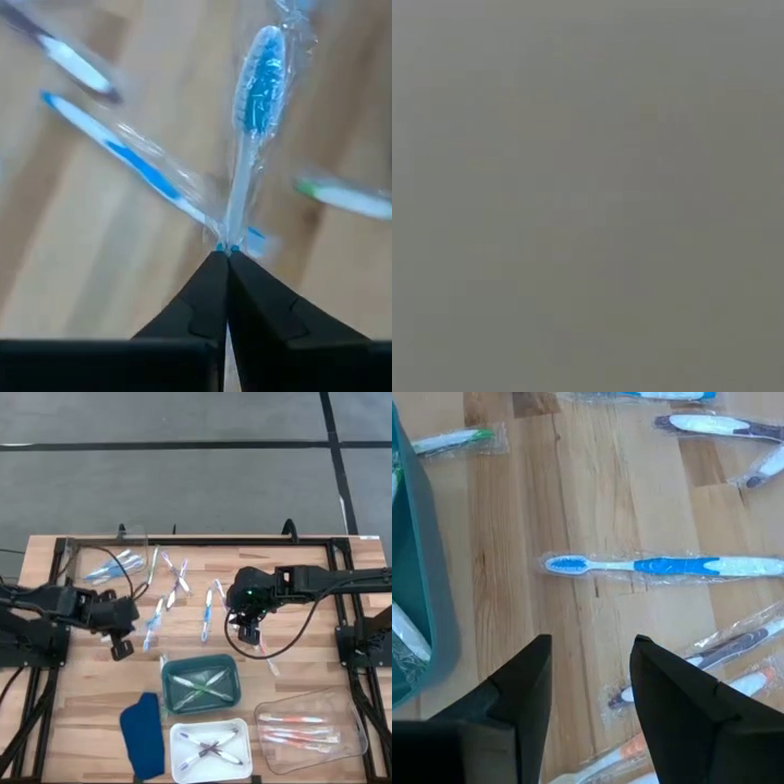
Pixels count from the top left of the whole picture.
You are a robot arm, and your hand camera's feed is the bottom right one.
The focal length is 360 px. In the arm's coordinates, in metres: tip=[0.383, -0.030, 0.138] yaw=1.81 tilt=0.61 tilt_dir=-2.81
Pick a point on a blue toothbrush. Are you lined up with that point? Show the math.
Blue toothbrush: at (673, 565)
Spot straight below the gripper: (587, 666)
Offset right in the image: about 0.064 m
Offset up in the image: about 0.071 m
Image right, in the arm's axes = (cos(yaw), sin(yaw)) = (cos(1.81), sin(1.81)) = (-0.237, 0.972)
Image up, in the arm's axes = (-sin(yaw), cos(yaw)) = (-0.972, -0.237)
Move = offset right * image right + offset up * image up = 0.064 * (-0.237, 0.972) + 0.071 * (-0.972, -0.237) = (-0.084, 0.045) m
Goal = tip + move = (0.383, -0.030) + (-0.084, 0.045) = (0.299, 0.015) m
Distance to move = sqrt((-0.084)^2 + 0.045^2) = 0.095 m
Lined up (within 0.02 m)? 0.095 >= 0.02, so no
